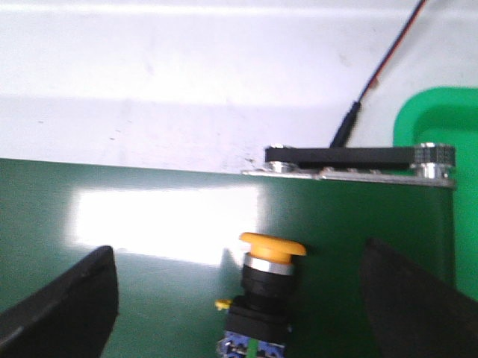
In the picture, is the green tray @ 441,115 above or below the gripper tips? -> Above
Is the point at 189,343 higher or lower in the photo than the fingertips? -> Lower
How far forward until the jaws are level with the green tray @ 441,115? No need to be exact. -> 7 inches
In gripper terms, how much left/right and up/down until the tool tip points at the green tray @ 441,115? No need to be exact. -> Right: 6 inches, up: 0 inches
